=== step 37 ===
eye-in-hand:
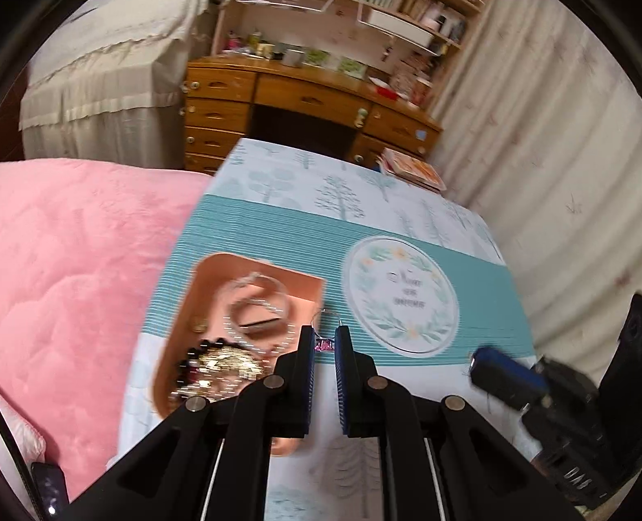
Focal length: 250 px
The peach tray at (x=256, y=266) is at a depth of 25.2 cm.
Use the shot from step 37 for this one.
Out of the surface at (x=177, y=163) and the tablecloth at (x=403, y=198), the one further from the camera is the surface at (x=177, y=163).
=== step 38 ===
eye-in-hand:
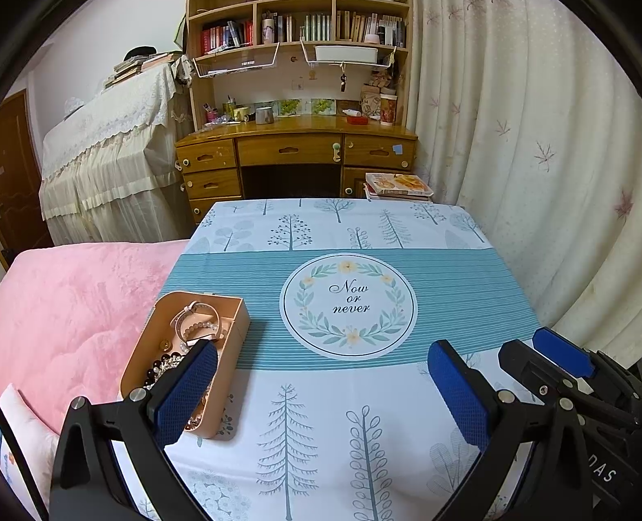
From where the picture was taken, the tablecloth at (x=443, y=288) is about 38.0 cm away.
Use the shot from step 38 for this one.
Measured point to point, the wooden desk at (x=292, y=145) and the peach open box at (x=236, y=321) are 97.9 cm apart.
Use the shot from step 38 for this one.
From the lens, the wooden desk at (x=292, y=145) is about 105.6 cm away.
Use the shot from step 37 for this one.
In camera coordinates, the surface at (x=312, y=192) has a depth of 42.6 cm.
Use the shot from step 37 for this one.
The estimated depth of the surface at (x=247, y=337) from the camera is 24.1 cm.
